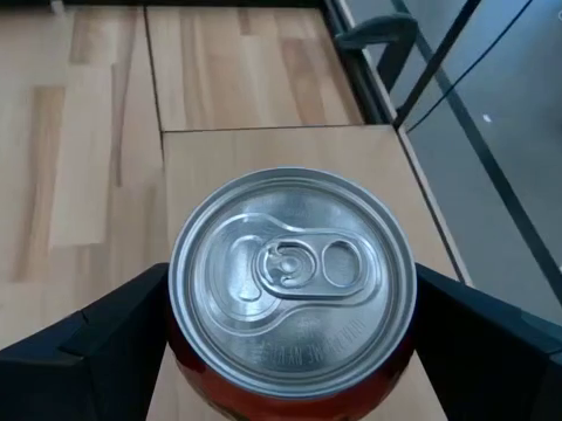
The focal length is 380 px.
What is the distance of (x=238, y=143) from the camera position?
29.8cm

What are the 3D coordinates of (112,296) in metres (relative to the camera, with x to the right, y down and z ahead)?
(-0.036, 0.019, 0.079)

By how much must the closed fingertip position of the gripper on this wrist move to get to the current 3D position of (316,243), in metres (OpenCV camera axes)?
(0.005, -0.011, -0.021)

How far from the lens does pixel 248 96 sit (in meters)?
0.391

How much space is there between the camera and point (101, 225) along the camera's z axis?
29.1cm

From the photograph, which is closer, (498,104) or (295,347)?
(295,347)

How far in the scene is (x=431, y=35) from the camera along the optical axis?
81.25 inches

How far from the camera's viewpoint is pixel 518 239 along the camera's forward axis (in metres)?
1.443

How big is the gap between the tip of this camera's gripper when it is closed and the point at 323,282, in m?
0.026

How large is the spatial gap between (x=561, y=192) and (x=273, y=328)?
1.906m

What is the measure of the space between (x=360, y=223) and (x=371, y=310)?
0.067 feet

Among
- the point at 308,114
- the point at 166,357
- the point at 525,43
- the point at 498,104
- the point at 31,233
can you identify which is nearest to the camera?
the point at 166,357

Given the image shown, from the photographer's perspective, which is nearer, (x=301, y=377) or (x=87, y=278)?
(x=301, y=377)

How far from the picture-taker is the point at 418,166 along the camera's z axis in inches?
14.71

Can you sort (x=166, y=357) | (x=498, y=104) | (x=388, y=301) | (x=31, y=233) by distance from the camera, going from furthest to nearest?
1. (x=498, y=104)
2. (x=31, y=233)
3. (x=166, y=357)
4. (x=388, y=301)

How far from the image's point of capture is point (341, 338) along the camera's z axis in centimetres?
7.9

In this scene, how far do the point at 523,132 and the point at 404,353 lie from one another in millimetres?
2012

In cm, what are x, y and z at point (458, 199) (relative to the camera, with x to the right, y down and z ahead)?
(67.5, -4.2, 148.9)

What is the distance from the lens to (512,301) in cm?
130.3

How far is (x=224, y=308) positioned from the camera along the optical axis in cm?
7.9

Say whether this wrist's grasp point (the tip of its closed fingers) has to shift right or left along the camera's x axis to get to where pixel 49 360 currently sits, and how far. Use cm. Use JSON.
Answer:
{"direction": "left", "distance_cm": 3.7}

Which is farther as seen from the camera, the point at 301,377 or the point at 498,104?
the point at 498,104

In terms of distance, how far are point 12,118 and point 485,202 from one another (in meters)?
1.565

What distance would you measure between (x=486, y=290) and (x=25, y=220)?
137.9 centimetres

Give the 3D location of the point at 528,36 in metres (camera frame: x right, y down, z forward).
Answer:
(1.377, -0.970, 2.194)

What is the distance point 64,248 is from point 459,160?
1612mm

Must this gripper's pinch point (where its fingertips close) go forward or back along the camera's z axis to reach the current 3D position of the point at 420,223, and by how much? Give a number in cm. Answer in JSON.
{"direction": "forward", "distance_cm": 17.7}
